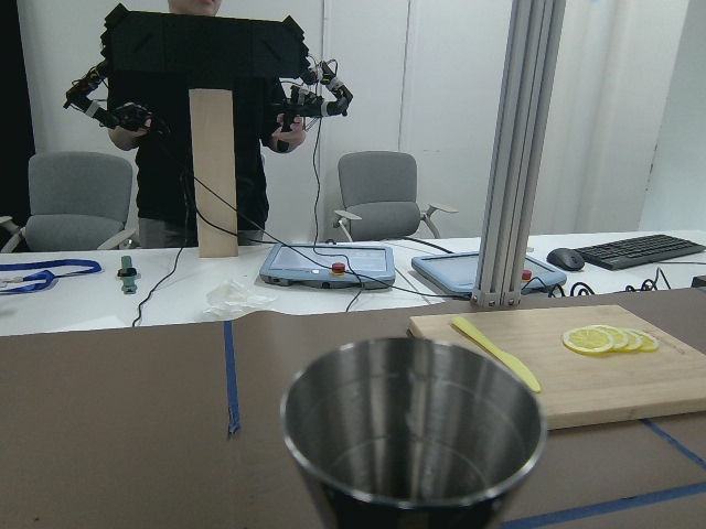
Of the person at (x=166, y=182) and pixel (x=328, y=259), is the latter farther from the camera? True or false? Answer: false
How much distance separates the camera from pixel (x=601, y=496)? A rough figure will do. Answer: Depth: 0.41 m.
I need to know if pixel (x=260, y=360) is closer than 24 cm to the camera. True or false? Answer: false
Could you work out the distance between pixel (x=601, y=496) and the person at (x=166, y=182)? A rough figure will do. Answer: ~1.38 m
